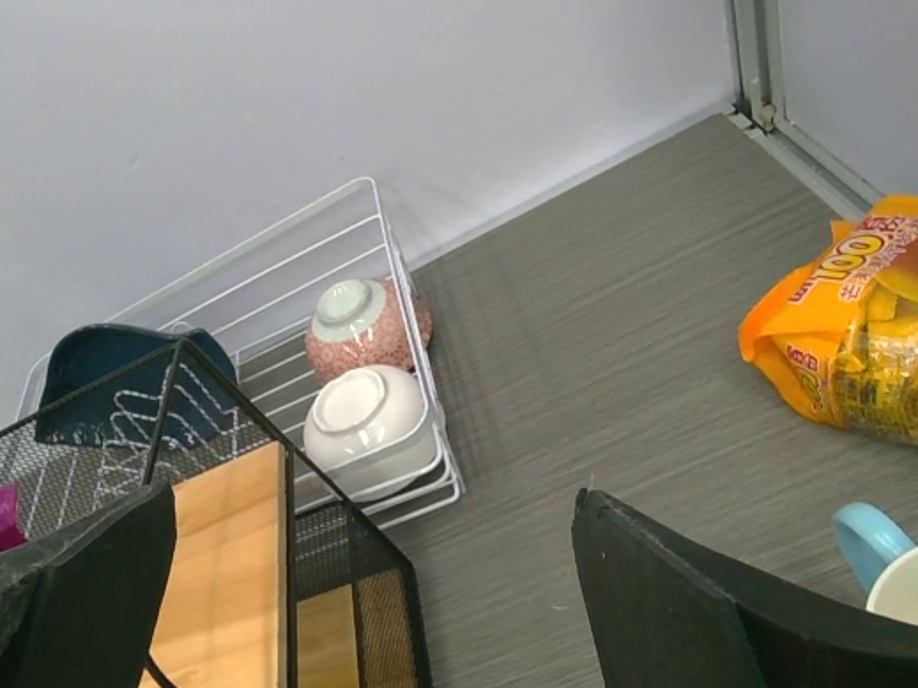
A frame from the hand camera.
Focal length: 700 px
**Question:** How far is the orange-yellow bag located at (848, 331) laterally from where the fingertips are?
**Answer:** Right: 9.7 inches.

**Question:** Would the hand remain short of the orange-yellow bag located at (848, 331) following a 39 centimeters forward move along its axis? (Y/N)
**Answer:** N.

